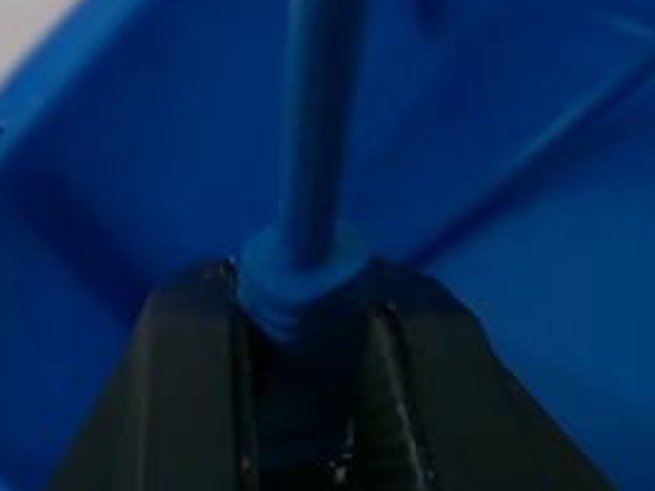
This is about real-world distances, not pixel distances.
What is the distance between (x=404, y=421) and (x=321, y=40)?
28mm

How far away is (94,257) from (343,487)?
0.269 feet

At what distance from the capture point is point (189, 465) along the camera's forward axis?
65mm

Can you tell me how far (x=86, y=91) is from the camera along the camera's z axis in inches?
5.80

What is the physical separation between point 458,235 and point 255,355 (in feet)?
0.39

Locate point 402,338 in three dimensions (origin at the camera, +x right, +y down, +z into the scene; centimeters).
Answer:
(0.6, 0.7, 7.7)

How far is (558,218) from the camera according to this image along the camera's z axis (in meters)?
0.19

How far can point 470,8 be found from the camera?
218 mm

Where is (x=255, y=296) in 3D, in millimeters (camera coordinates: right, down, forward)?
(-6, 4, 80)

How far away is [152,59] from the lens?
15.6 centimetres

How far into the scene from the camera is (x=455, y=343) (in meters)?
0.08

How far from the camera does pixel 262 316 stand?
8.0cm

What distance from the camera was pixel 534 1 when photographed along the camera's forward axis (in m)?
0.22

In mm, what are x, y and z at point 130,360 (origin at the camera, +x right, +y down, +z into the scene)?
(-15, 9, 74)

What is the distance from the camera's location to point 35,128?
14.2 centimetres
